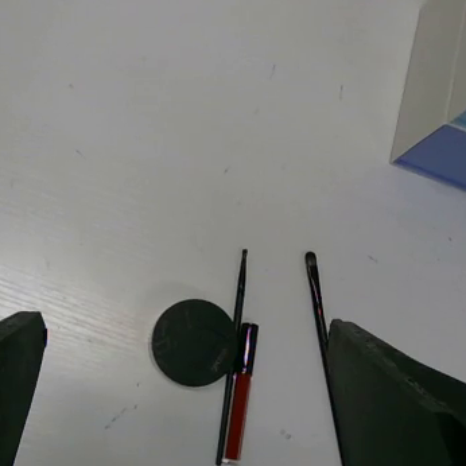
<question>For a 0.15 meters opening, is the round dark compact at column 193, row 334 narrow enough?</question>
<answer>Yes.</answer>
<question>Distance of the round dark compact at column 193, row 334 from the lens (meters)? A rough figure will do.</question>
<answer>Roughly 0.37 meters.</answer>
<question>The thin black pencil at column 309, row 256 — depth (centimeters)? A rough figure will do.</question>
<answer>Roughly 42 centimeters.</answer>
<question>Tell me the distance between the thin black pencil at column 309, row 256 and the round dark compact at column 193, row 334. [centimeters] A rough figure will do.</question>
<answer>Roughly 12 centimeters.</answer>
